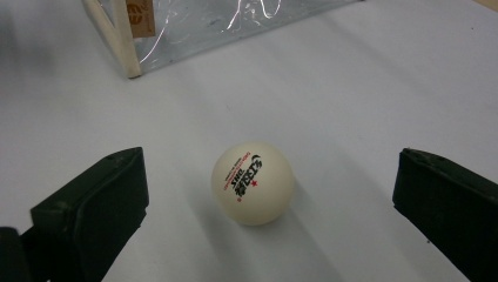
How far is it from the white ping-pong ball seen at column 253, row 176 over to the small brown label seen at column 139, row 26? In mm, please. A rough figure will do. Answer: Around 147 millimeters
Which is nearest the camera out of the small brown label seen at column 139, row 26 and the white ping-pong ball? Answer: The white ping-pong ball
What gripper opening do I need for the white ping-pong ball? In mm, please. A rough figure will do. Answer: Around 36 millimeters
